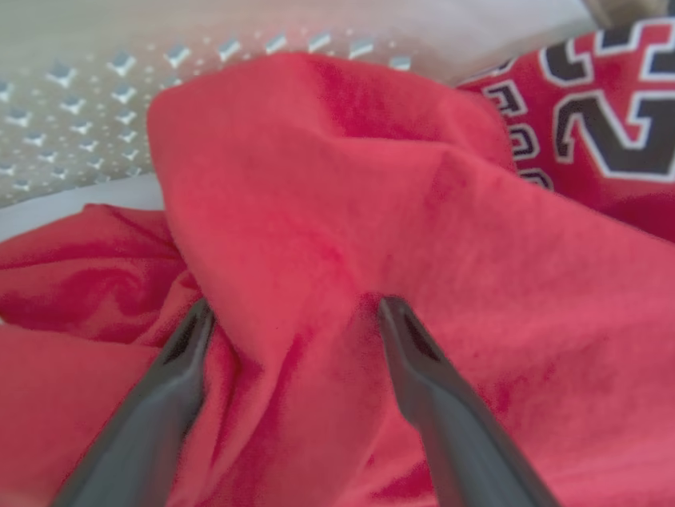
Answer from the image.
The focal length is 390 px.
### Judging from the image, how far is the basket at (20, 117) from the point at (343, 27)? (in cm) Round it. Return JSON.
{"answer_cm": 8}

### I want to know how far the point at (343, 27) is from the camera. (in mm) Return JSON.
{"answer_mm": 98}

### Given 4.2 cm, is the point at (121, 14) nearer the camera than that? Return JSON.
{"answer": false}

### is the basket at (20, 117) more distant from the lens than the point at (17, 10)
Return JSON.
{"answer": true}

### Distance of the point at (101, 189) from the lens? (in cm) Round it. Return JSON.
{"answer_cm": 13}

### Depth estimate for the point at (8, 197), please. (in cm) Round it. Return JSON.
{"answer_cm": 11}

